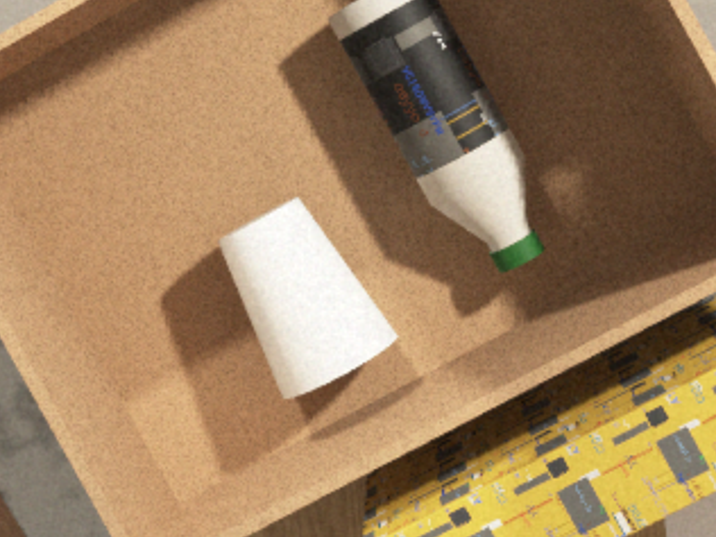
Out of the spot at 617,250 and the box near 644,431, which is closer in? Answer in a sentence.
The box near 644,431 is closer.

Checking: how far is the bottle near 440,114 from the cup near 302,300? Roughly is fine. Tell me briefly.
13 cm

What's the straight distance from the box near 644,431 over to the spot at 359,381? Roughly is fine. Tell me briefly.
approx 24 cm

Estimate the true distance between the spot at 617,250 and the spot at 286,422. Roughly is fine. Answer in a sentence.
My estimate is 23 cm.

How far is the spot at 143,513 to the spot at 62,218? Roughly is fine. Tell me briefly.
Just about 20 cm.

I want to know how far the spot at 304,352 is from the spot at 524,14. Roughly is fine. Tell me briefly.
Straight line: 24 cm.

How far into the scene is the bottle near 440,114, counting from the camera? Roughly is fine. Tell me briefly.
About 117 cm from the camera.

